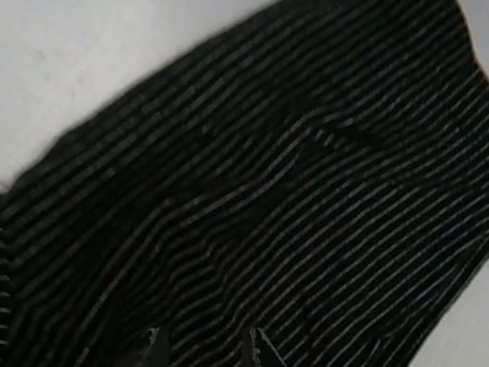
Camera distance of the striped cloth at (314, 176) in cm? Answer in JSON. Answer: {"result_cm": 24.5}
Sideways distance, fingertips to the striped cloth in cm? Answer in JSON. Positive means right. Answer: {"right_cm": 4.1}
